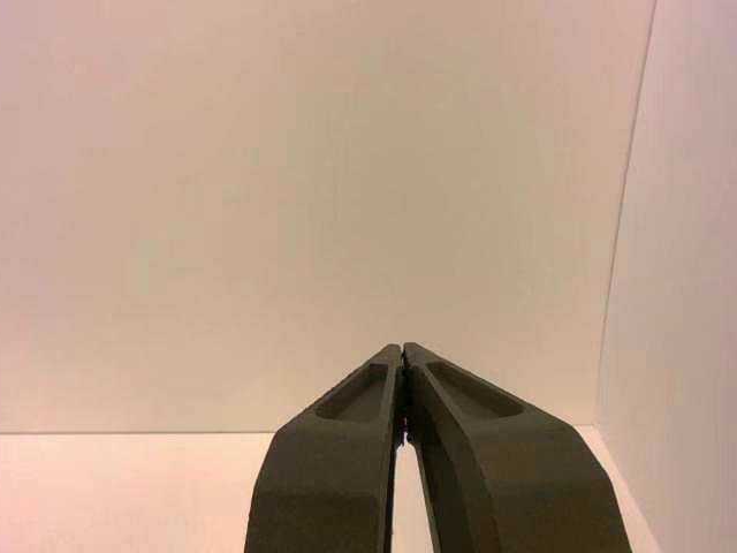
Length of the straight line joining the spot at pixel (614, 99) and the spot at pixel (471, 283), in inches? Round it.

10 inches

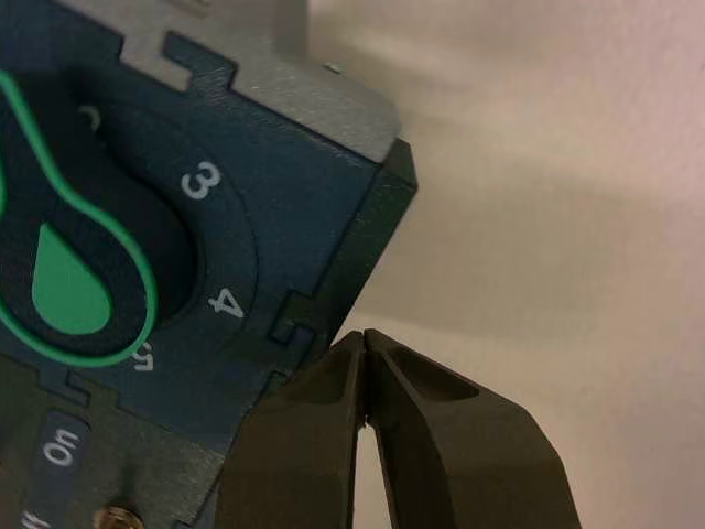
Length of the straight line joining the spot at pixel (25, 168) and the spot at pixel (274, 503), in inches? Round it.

3 inches

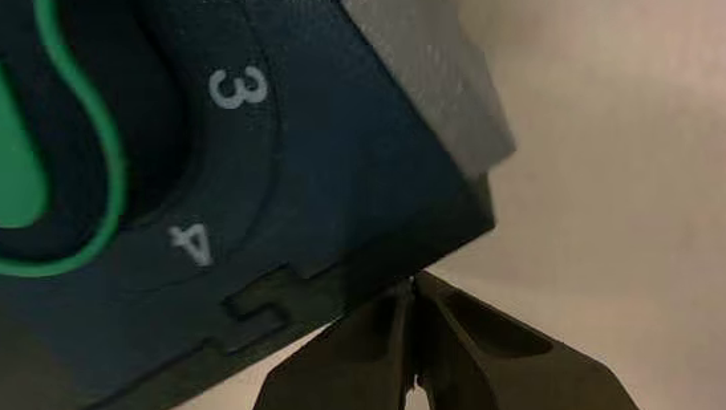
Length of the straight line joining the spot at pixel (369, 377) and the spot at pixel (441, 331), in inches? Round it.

1 inch

